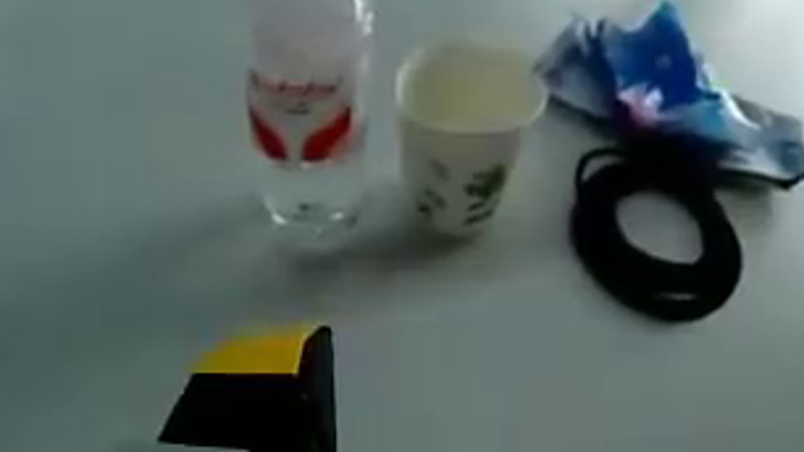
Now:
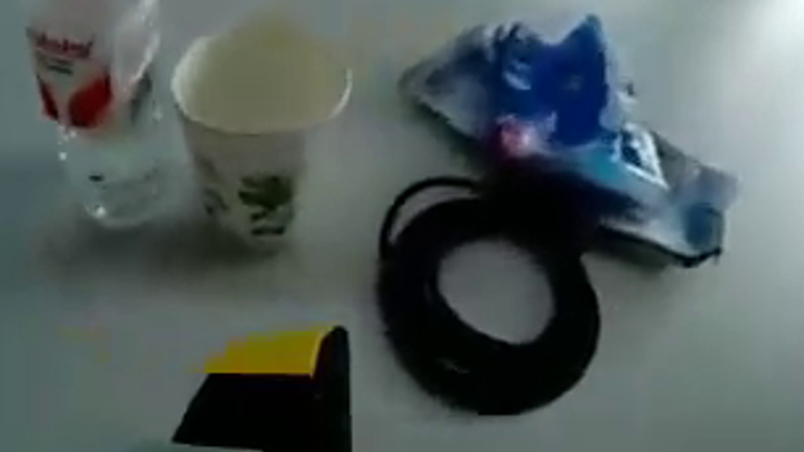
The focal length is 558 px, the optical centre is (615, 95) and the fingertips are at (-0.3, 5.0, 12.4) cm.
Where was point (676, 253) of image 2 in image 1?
[776, 179]
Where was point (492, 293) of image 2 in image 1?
[657, 230]
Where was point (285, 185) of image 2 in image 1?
[504, 173]
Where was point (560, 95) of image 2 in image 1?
[657, 71]
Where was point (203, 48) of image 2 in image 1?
[412, 70]
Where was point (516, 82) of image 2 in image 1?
[618, 66]
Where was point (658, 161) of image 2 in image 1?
[740, 112]
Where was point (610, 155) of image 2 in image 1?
[719, 111]
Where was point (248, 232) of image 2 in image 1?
[461, 222]
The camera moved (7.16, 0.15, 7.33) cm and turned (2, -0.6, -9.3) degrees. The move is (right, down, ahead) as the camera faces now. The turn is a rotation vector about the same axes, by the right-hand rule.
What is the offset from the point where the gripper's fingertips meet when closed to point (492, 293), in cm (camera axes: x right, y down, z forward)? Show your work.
In image 1: (657, 230)
Lens distortion: small
Without the rotation = (657, 230) rotated by (-2, 0.6, 9.3) degrees = (639, 256)
Shift in x = 639 - 492 = 147 px
Pixels from centre = 639 - 615 = 24 px
Depth = (focal length * move right - pixels from centre * move ahead) / shift = (558 * 7.16 - 24 * 7.33) / 147 = (3995.28 - 175.92) / 147 = 3819.36 / 147 = 26.0 cm
Right of the camera ~ -6.1 cm
Down from the camera ~ 9.8 cm
From the fingertips = (right, down, depth) - fingertips = (-6.1, 9.8, 26.0) - (-0.3, 5.0, 12.4) = (-5.8, 4.8, 13.6) cm
Between the fingers? no
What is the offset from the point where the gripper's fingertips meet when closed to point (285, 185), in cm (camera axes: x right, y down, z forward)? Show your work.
In image 1: (504, 173)
Lens distortion: too large to triangulate
Estimated depth ~ 18.6 cm
Right of the camera ~ -12.8 cm
Down from the camera ~ 3.5 cm
From the fingertips = (right, down, depth) - fingertips = (-12.8, 3.5, 18.6) - (-0.3, 5.0, 12.4) = (-12.5, -1.5, 6.2) cm
Between the fingers? no
